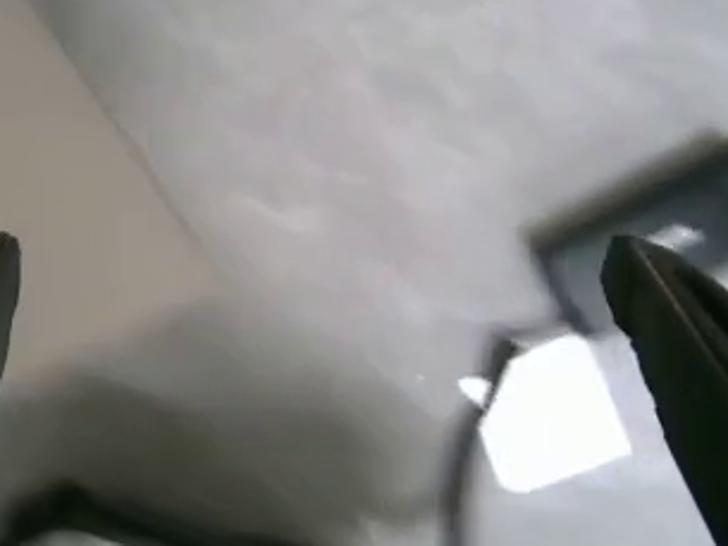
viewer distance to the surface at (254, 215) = 734 mm
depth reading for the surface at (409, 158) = 728 mm
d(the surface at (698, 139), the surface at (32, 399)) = 663 mm
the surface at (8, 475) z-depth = 750 mm
